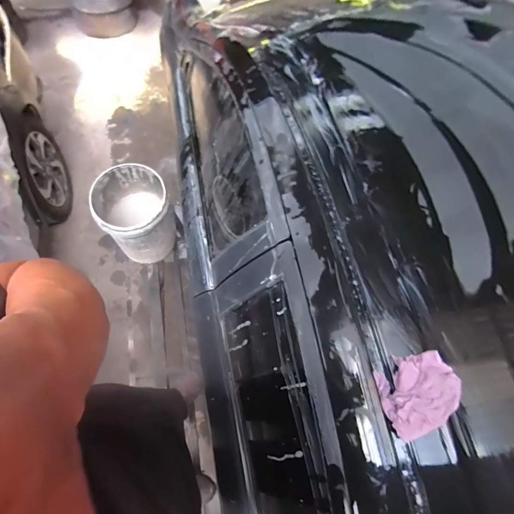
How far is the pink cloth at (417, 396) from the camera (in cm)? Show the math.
Edge pixels: (384, 414), (458, 376)
Actual span ≈ 12.2 cm
Span in the image = sqrt((458 - 384)^2 + (414 - 376)^2) = 83 px
Focal length ≈ 320 px
Depth = focal length * actual span / span in the image = 320 * 12.2 / 83 = 47.0 cm
